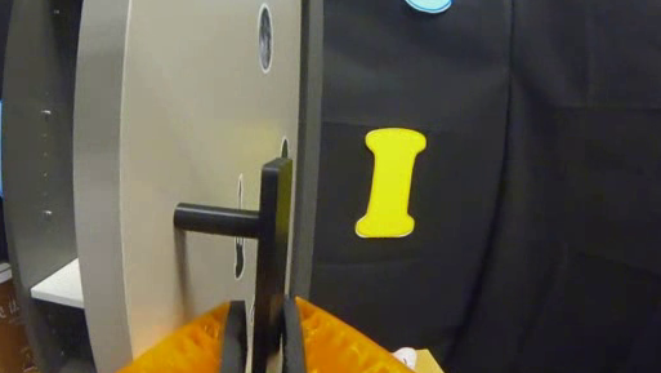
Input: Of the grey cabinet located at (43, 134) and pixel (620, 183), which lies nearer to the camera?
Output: the grey cabinet located at (43, 134)
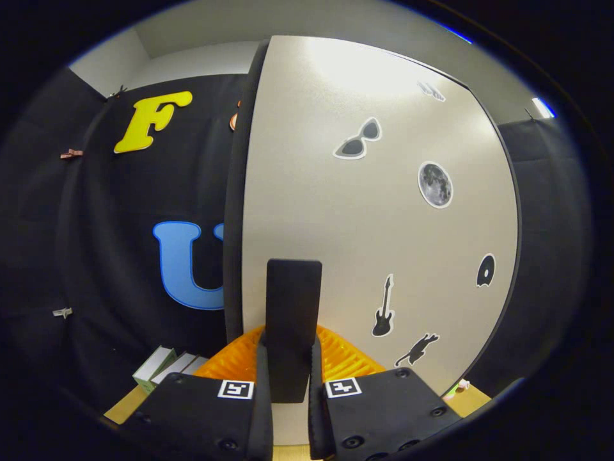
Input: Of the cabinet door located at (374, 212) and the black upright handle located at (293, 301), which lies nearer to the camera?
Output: the black upright handle
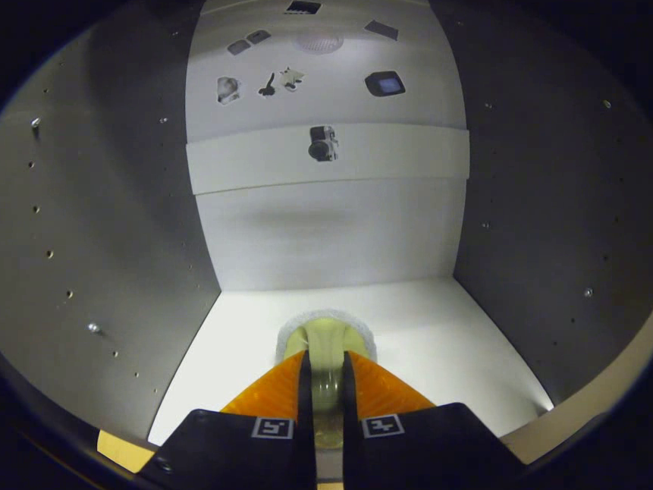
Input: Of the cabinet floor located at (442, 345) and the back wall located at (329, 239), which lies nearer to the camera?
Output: the cabinet floor
